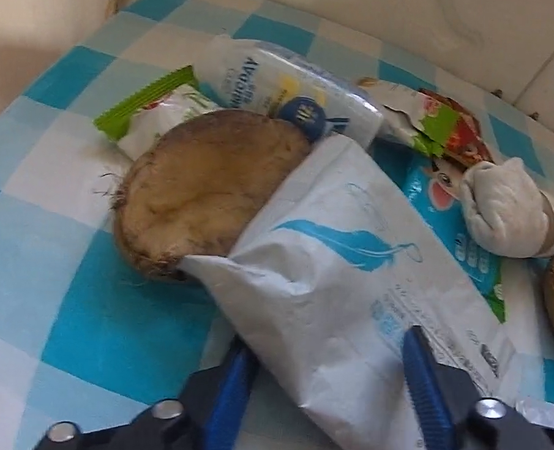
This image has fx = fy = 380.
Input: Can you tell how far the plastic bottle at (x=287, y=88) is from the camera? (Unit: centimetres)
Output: Approx. 16.2 centimetres.
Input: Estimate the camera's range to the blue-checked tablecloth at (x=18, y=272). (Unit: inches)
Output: Approx. 4.7 inches.
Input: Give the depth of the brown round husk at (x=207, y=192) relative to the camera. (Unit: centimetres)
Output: Approx. 13.4 centimetres.
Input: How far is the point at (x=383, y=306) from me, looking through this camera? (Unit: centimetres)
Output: Approx. 12.6 centimetres.
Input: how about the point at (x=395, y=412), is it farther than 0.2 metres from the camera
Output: No.
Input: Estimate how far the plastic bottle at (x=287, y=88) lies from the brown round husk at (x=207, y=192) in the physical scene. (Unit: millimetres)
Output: Approx. 64 millimetres.
